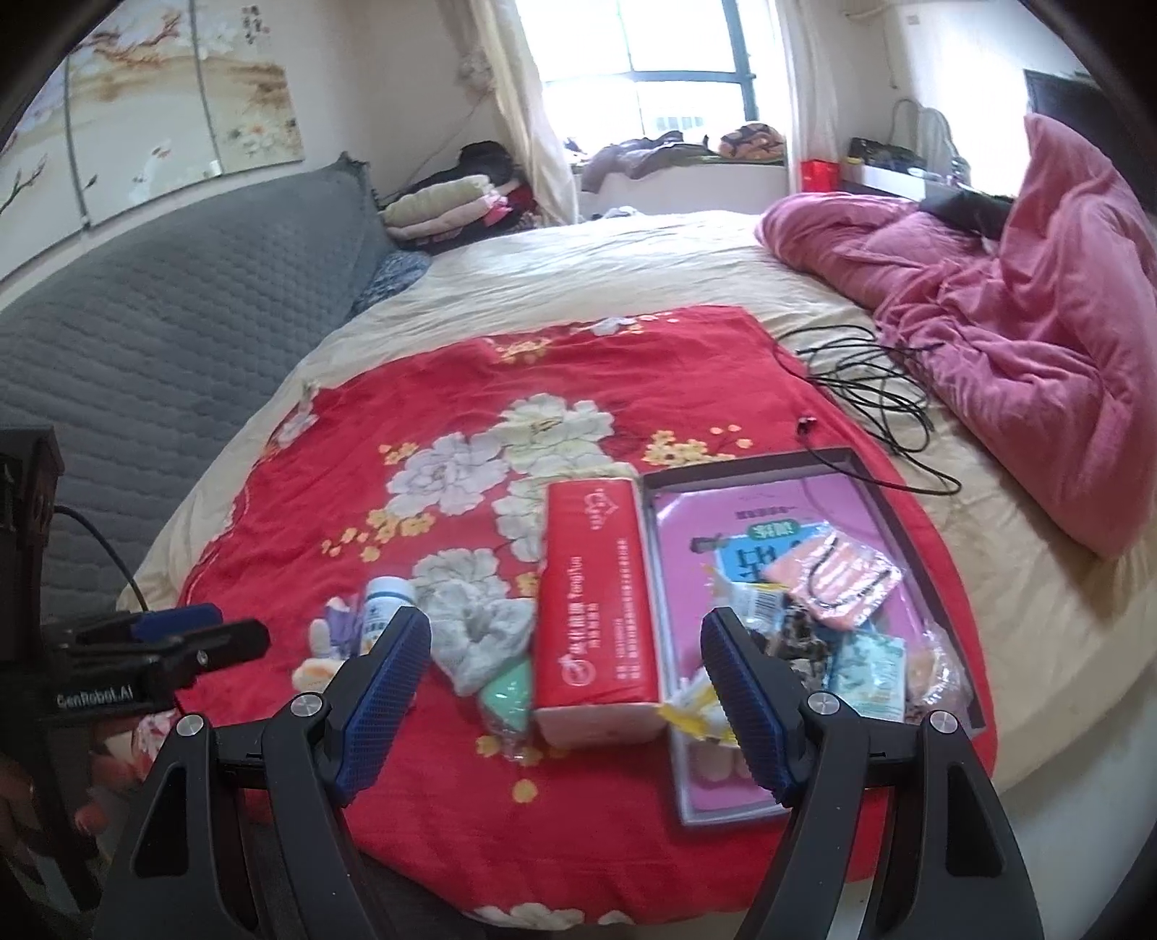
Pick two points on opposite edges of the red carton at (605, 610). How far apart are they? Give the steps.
True size ≈ 6.8 cm
Endpoints: (538, 616), (651, 607)
Size in the image = √((651 - 538)² + (616 - 607)²) = 113 px
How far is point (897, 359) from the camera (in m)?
0.548
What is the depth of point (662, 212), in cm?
243.4
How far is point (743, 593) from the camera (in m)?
0.253
